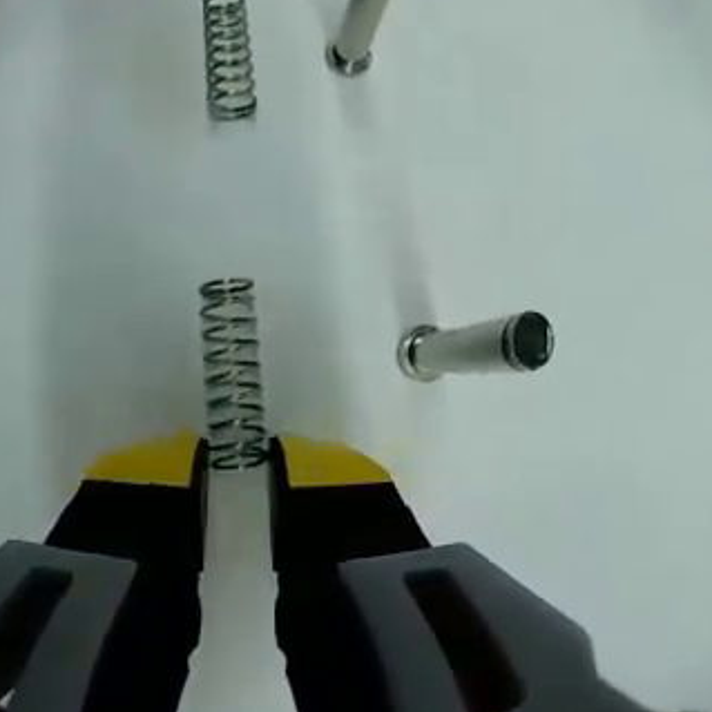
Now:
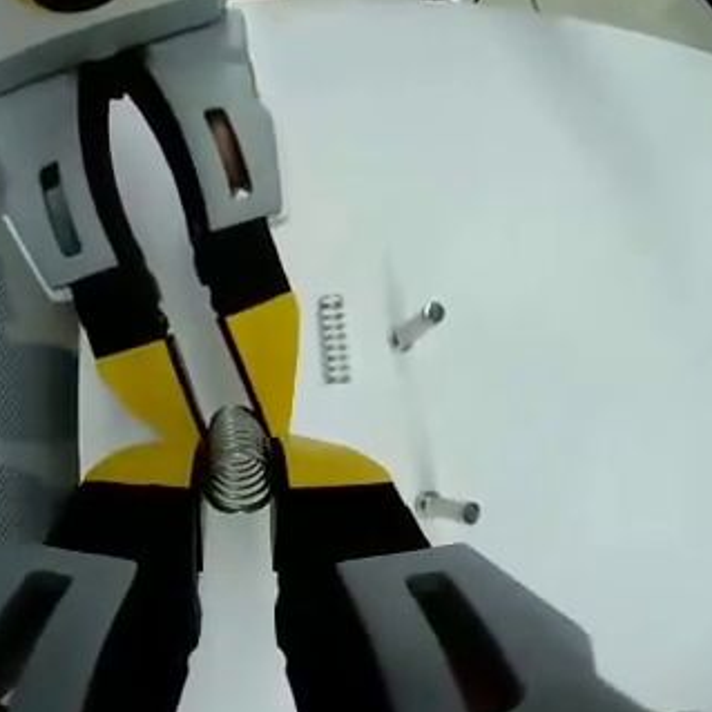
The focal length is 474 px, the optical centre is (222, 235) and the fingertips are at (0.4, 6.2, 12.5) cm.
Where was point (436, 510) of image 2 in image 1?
[439, 354]
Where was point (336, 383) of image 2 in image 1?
[233, 114]
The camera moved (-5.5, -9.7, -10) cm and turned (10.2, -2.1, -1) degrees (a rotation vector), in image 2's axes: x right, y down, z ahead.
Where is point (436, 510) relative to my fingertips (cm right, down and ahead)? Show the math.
In image 1: (439, 354)
Lens distortion: too large to triangulate
Estimated depth ≈ 20.2 cm
Right of the camera ≈ 11.3 cm
Down from the camera ≈ 14.5 cm
Offset = (right, down, depth) - fingertips = (11.3, 14.5, 20.2) - (0.4, 6.2, 12.5) = (10.9, 8.3, 7.7) cm
Would closing now pinch that exact spot? no
